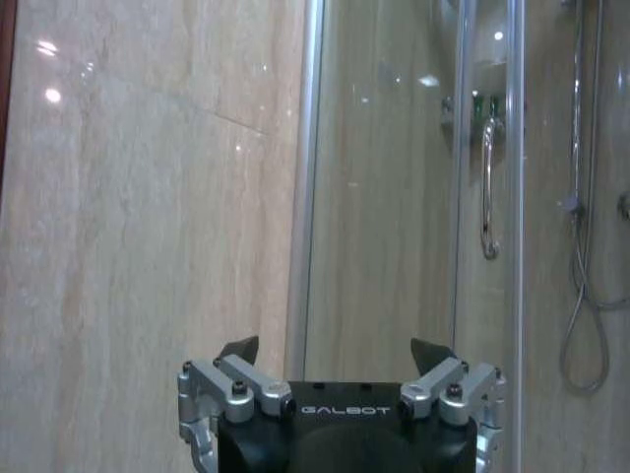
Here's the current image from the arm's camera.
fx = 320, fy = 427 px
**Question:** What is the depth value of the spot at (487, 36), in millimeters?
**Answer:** Approx. 477 mm.

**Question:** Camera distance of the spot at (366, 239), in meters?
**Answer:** Approx. 0.629 m.

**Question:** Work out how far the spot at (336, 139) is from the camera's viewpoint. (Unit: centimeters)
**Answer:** Approx. 70.1 cm.

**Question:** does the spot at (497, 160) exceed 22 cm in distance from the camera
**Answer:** Yes.

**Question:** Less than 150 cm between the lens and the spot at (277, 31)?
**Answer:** Yes.

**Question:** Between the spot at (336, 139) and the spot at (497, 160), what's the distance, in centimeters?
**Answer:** Approx. 33.9 cm.

